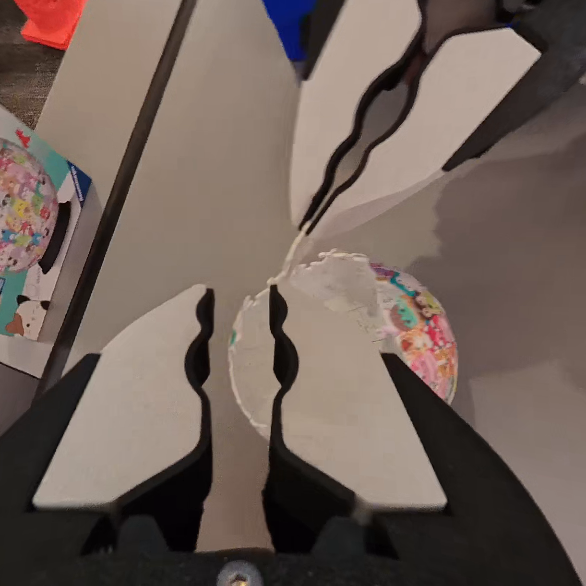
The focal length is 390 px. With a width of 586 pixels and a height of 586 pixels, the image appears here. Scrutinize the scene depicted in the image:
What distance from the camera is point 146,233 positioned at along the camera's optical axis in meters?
0.382

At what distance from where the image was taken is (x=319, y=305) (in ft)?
0.373

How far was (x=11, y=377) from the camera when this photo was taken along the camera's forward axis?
36.9cm

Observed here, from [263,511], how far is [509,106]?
0.937ft

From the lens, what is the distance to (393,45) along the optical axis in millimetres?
141

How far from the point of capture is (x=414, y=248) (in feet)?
1.051

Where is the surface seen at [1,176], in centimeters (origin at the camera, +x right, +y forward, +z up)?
(-26.0, 32.0, 10.3)

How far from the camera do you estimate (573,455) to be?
261 millimetres

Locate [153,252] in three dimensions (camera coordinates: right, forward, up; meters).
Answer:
(-0.142, 0.374, 0.039)

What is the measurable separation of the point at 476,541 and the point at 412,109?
0.430 feet

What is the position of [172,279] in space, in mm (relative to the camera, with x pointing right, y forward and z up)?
(-118, 360, 11)

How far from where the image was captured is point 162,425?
2.79 inches

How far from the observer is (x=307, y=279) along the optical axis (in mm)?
202

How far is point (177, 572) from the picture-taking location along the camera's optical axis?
0.046 m

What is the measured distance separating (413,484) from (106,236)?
1.331ft
